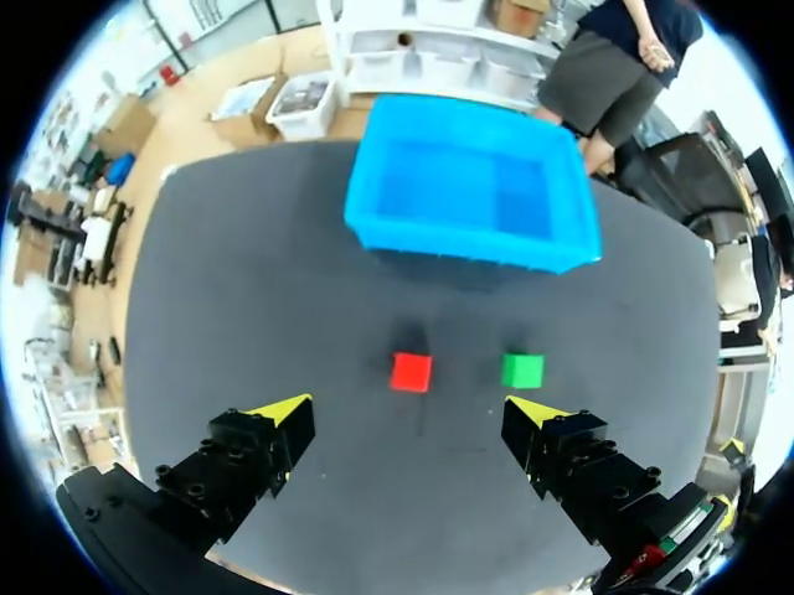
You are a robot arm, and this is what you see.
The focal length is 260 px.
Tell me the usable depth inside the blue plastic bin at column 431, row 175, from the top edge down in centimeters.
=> 7.0
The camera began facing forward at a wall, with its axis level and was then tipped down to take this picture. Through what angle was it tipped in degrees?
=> 80
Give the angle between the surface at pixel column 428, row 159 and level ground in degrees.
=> 3
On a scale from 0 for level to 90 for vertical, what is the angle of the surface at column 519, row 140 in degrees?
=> 87
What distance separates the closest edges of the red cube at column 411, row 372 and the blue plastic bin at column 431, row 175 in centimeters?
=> 9.2
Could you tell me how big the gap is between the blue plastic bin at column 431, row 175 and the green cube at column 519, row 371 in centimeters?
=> 8.4
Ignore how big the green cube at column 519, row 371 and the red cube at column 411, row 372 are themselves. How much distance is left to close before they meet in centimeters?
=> 7.1
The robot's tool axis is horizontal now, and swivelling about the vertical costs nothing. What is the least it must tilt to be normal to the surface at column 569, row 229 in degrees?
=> 2
